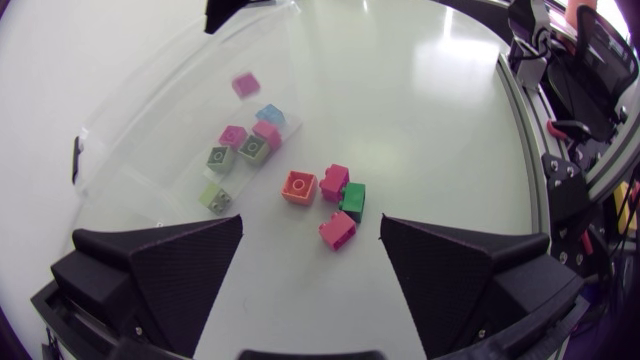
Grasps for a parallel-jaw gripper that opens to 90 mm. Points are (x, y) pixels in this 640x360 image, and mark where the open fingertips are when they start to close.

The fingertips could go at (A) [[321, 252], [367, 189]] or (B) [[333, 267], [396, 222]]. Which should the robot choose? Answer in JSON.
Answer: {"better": "A", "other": "slips"}

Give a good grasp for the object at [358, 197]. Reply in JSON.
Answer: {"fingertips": [[315, 242], [375, 199]]}

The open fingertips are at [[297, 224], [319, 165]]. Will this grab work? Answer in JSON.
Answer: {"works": true}

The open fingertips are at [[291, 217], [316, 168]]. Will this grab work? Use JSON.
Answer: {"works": true}

